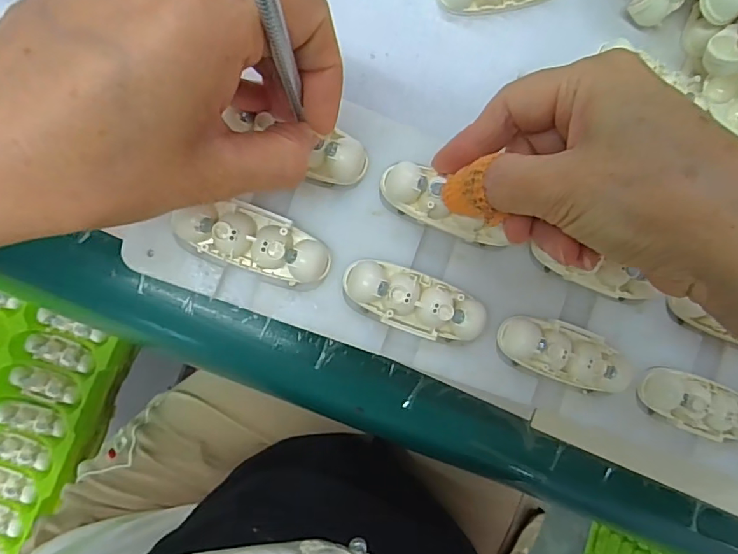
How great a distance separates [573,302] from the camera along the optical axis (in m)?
0.235

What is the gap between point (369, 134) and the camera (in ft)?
0.734

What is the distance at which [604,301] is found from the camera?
0.771 ft

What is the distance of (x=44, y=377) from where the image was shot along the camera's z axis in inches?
19.37

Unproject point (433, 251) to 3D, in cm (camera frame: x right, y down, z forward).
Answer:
(3.0, -1.1, 22.8)

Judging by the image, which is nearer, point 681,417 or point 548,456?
point 681,417

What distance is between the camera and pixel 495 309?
0.229 m

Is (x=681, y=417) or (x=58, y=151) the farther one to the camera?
(x=681, y=417)

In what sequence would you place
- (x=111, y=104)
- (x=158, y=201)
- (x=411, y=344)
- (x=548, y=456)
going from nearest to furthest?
(x=111, y=104)
(x=158, y=201)
(x=411, y=344)
(x=548, y=456)

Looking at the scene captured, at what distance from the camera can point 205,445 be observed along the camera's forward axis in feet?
1.226

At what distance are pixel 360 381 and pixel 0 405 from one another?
15.95 inches

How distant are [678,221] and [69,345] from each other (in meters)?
0.517

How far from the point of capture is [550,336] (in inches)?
8.70

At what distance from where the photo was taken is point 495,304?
22.9cm

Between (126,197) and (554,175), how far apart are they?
12.5cm

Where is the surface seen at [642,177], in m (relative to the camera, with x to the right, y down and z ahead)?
(0.078, -0.028, 0.140)

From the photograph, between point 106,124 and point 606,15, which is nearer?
point 106,124

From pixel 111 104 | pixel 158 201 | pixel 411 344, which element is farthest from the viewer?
pixel 411 344

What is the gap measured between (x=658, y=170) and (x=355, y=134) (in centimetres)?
12.6

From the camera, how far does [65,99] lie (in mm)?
124

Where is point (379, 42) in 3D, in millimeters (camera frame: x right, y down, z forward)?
(6, -112, 245)
